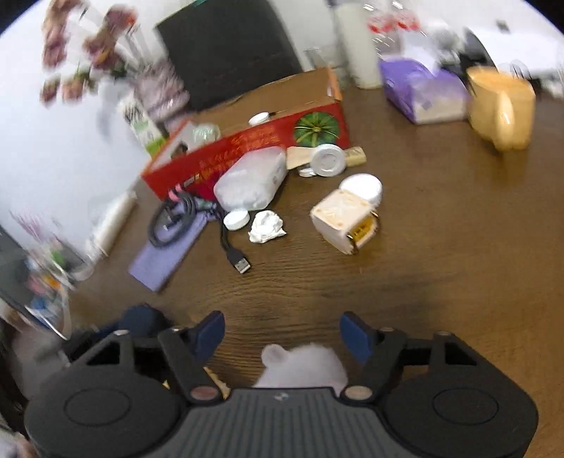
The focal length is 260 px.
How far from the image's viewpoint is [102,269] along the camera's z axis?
1.307 feet

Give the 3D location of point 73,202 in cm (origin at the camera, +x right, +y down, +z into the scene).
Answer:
(-109.7, -26.7, 102.2)

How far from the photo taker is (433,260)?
189 millimetres

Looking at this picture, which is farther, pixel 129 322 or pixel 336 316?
pixel 129 322

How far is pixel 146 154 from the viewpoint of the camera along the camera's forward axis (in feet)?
2.604

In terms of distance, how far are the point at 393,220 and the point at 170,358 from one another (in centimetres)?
21.9

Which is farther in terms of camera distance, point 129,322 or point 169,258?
point 169,258

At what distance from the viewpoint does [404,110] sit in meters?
0.318

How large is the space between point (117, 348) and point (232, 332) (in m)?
0.152

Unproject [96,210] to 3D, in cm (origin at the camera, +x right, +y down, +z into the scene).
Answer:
(-94.1, -21.5, 105.8)

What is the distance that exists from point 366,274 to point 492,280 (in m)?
0.109

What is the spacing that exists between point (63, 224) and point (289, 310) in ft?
5.546

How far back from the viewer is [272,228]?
26.1 cm

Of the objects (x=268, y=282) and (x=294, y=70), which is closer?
(x=268, y=282)

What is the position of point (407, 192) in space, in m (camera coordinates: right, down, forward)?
(0.126, -0.062, 0.242)

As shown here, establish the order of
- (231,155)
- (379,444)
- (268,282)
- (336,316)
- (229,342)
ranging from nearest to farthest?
1. (379,444)
2. (336,316)
3. (229,342)
4. (268,282)
5. (231,155)

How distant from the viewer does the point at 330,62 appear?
0.468m

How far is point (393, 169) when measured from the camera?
26.9 cm

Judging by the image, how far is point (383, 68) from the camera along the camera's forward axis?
339 mm

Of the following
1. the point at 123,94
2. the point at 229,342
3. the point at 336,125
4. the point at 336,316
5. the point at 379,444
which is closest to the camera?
the point at 379,444

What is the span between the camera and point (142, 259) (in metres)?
0.346

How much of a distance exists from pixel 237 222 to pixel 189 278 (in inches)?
3.33

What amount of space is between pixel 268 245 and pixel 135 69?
1.931 feet
